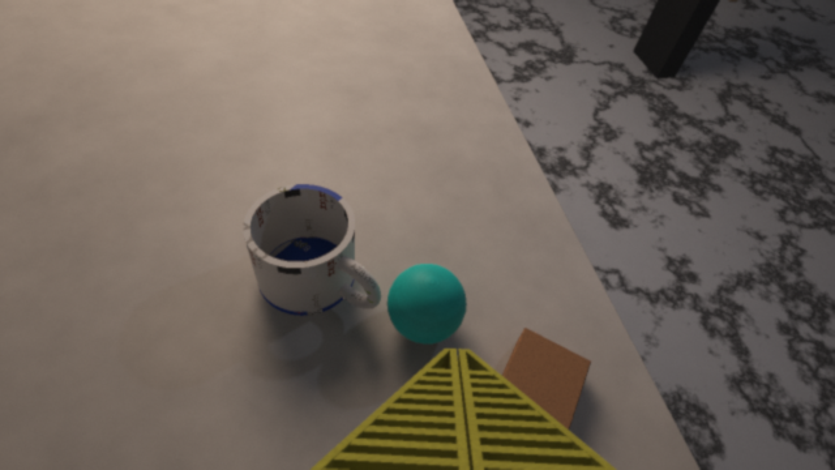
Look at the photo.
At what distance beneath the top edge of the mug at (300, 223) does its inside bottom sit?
0.06 m
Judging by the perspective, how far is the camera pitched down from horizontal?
51 deg
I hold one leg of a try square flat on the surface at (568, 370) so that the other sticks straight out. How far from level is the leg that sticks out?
90 deg
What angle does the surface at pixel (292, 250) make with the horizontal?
0 deg
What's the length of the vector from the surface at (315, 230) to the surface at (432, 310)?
0.13 m
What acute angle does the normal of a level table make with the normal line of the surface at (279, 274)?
90 deg
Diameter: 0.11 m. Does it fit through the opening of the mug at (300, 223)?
nope
